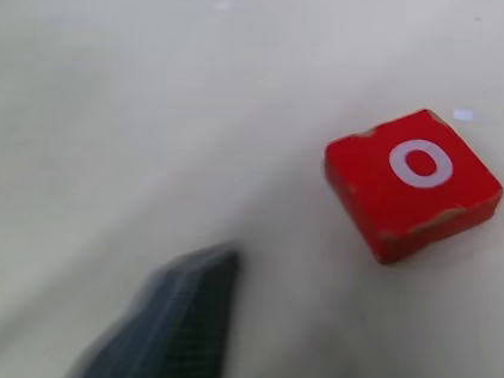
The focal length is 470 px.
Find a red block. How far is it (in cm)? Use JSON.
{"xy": [411, 184], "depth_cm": 10.6}
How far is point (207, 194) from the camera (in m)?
0.117
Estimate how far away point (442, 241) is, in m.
0.108
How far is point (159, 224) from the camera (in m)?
0.113
